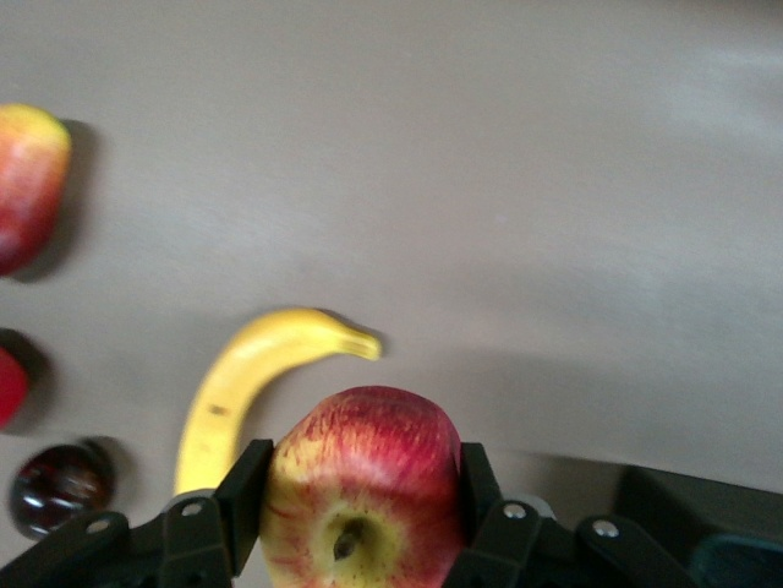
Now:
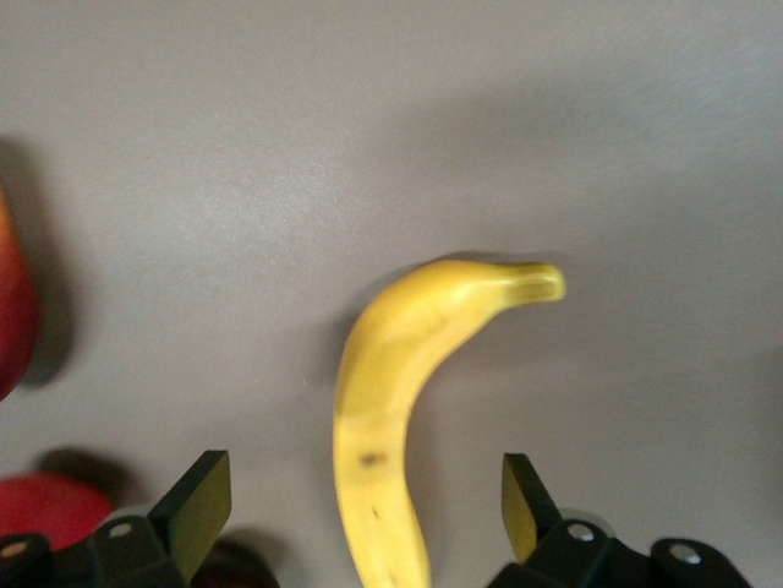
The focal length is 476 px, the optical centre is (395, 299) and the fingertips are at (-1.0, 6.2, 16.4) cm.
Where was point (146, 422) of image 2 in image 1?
[83, 335]
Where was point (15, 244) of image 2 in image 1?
[59, 186]
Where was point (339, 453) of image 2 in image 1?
[200, 400]
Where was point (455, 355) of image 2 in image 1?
[297, 369]
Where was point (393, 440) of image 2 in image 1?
[238, 404]
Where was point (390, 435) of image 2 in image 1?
[238, 400]
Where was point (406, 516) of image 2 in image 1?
[225, 460]
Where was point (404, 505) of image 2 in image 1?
[227, 451]
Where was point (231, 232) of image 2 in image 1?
[198, 239]
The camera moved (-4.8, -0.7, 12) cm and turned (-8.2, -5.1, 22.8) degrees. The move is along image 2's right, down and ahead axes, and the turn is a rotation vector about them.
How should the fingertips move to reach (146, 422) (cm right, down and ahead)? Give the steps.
Same point in image 1: (83, 335)
Lens distortion: small
Corrected for the turn = (83, 335) rotated by (8.2, 5.1, -22.8) degrees = (166, 371)
Parallax in y = 371 - 422 = -51 px
Pixels from centre = 371 - 299 = 72 px
Depth = (focal length × move down - pixels from centre × move ahead) / parallax = (476 × (-0.7) - 72 × 12) / (-51) = (-333.2 - 864) / (-51) = -1197.2 / (-51) = 23.5 cm
Right of the camera = (x - centre x) × depth / focal length = (146 - 395) × 23.5 / 476 = -12.3 cm
Down from the camera = (y - centre y) × depth / focal length = (422 - 299) × 23.5 / 476 = 6.1 cm
Offset = (right, down, depth) - fingertips = (-12.3, 6.1, 23.5) - (-1.0, 6.2, 16.4) = (-11.3, -0.1, 7.1) cm
Between the fingers? no
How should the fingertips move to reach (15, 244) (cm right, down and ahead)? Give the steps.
Same point in image 1: (59, 186)
Lens distortion: small
Corrected for the turn = (59, 186) rotated by (8.2, 5.1, -22.8) degrees = (82, 251)
Parallax in x = 82 - 15 = 67 px
Pixels from centre = 82 - 395 = -313 px
Depth = (focal length × move right - pixels from centre × move ahead) / parallax = (476 × (-4.8) - (-313) × 12) / 67 = (-2284.8 - (-3756)) / 67 = 1471.2 / 67 = 22.0 cm
Right of the camera ≈ -17.8 cm
Down from the camera ≈ -2.6 cm
Offset = (right, down, depth) - fingertips = (-17.8, -2.6, 22.0) - (-1.0, 6.2, 16.4) = (-16.8, -8.8, 5.6) cm
Between the fingers? no
